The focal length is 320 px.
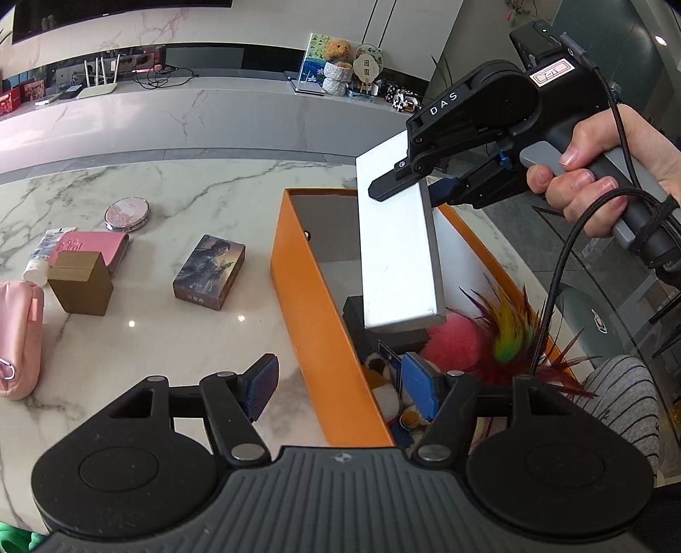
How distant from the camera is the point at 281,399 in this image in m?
0.27

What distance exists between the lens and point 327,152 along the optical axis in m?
1.48

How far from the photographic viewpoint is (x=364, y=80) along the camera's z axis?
133.0 centimetres

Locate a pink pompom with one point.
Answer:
(450, 344)

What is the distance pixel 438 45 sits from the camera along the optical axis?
1.31 m

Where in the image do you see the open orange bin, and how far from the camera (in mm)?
[306, 293], 257 mm

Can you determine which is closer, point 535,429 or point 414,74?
point 535,429

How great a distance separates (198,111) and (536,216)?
2.06 m

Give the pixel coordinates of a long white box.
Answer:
[398,238]

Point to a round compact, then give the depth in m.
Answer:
[127, 214], 0.344 m

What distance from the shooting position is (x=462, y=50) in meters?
1.36

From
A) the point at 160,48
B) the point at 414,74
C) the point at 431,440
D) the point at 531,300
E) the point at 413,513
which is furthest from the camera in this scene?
the point at 414,74

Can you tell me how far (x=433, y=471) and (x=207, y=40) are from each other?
165.6cm

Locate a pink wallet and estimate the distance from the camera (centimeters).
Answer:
(107, 243), 29.8 centimeters

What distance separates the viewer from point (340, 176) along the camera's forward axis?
1.872 feet

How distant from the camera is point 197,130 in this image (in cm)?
117.6

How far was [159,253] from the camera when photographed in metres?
0.34

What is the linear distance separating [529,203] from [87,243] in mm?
2404

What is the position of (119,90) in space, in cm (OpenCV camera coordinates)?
(-95.2, -82.6, 90.5)

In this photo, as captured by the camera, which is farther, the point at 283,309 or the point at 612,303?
the point at 612,303

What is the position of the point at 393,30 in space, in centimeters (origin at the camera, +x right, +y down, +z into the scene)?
(25.3, -128.7, 121.5)

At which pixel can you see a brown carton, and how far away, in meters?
(81, 283), 0.219 meters

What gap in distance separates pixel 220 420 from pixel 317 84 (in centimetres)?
162.3
